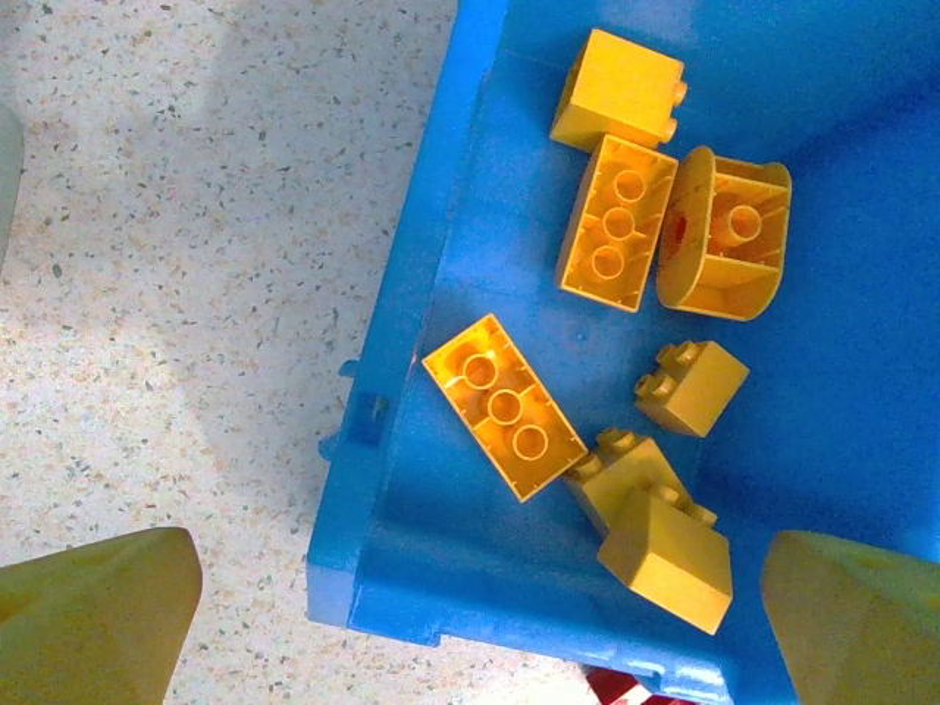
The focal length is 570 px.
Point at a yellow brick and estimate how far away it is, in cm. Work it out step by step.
Position in the image: (622, 91)
Opposite edges: (567, 81), (674, 121)
Size in pixels = sqrt((674 - 567)^2 + (121 - 81)^2) = 114 px
True size: about 4.4 cm
Depth = focal length * true size / size in pixels = 570 * 4.4 / 114 = 22.0 cm
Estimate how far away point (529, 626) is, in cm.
17.8
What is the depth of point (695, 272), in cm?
20.8
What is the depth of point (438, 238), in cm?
12.8
